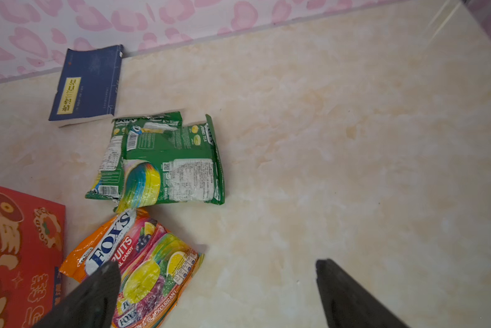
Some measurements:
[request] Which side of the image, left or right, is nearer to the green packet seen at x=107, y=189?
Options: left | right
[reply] left
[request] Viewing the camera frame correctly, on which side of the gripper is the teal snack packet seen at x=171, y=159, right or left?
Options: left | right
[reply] left
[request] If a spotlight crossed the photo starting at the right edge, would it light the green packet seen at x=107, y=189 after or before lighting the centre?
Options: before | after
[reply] after
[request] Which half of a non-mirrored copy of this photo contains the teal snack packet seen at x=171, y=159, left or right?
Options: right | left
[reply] left
